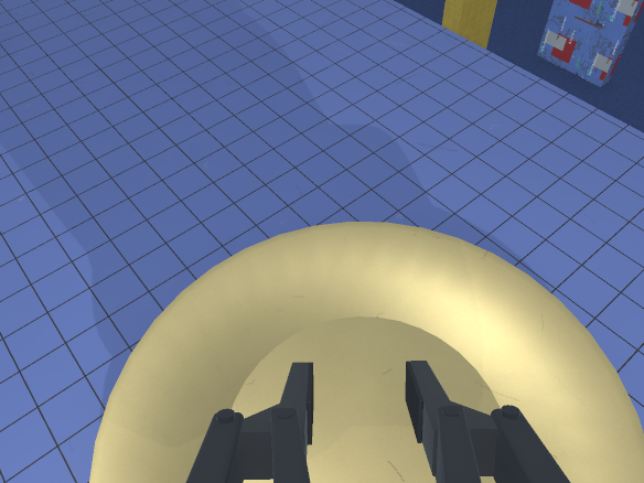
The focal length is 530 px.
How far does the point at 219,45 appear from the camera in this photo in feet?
1.039

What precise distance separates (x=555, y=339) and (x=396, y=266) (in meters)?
0.059

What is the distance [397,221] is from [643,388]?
10.9 cm

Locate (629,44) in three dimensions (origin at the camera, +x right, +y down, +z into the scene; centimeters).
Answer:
(89.1, -57.0, 152.5)

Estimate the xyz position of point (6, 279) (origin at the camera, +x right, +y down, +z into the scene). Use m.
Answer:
(-0.127, 0.015, 0.216)

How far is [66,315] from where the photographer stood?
0.204m

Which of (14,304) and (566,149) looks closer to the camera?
(14,304)

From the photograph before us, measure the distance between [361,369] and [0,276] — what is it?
0.151 metres

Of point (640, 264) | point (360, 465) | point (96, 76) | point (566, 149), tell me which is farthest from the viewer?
point (96, 76)

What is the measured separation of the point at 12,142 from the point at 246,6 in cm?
16.6

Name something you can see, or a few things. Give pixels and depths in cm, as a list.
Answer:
- plate [358,355]: 18.4 cm

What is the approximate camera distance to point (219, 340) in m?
0.183

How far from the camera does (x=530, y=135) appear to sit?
25.8cm

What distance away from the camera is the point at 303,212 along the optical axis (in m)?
0.232

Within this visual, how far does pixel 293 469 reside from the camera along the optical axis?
113 mm

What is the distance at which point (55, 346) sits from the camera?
0.643 ft

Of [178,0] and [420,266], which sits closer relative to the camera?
[420,266]

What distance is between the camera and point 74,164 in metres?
0.257
